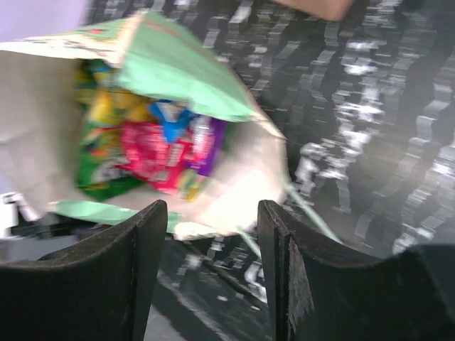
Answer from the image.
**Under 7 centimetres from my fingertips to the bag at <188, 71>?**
no

